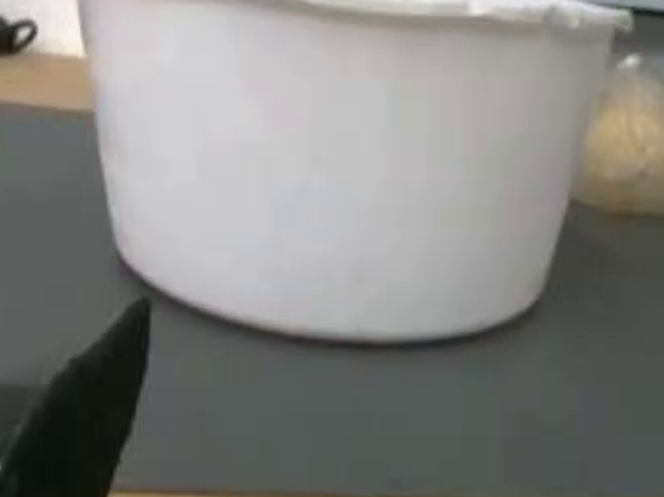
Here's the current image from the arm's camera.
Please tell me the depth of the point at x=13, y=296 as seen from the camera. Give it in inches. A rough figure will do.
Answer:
12 in
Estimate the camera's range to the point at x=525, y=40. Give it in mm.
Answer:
264 mm
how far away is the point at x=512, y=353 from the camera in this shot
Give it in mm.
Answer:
303 mm
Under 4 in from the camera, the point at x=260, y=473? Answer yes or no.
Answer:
no
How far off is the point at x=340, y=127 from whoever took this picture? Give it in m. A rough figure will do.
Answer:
0.26 m
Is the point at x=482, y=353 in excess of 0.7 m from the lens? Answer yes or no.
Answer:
no
